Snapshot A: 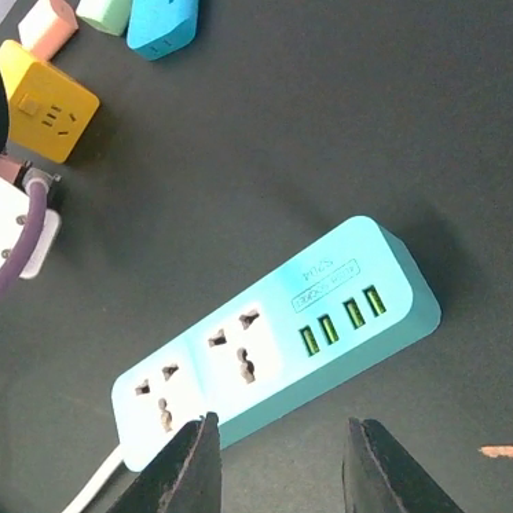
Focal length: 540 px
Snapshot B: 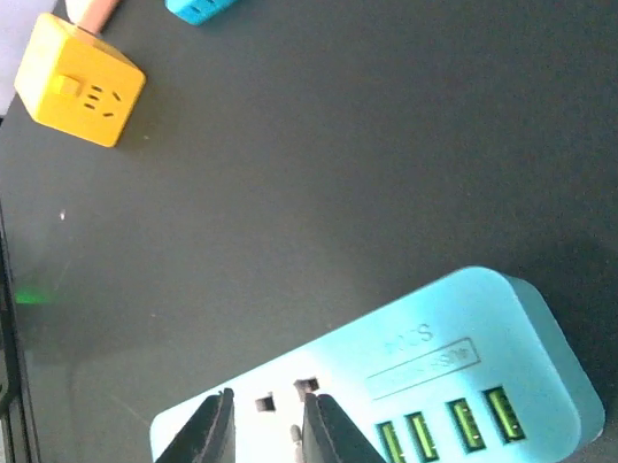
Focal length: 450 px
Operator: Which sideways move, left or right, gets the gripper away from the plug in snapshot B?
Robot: Right
